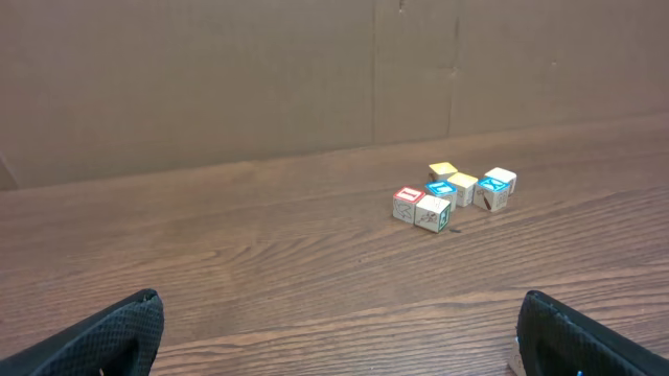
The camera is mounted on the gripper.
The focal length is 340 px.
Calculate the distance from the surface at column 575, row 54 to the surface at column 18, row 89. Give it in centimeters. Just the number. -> 95.9
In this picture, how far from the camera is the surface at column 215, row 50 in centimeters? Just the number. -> 54.1
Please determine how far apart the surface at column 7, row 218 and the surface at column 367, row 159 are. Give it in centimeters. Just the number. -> 54.9
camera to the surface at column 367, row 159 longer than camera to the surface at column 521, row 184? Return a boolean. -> true
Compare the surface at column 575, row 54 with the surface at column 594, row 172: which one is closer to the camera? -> surface at column 594, row 172
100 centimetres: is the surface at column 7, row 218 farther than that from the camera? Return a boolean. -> false
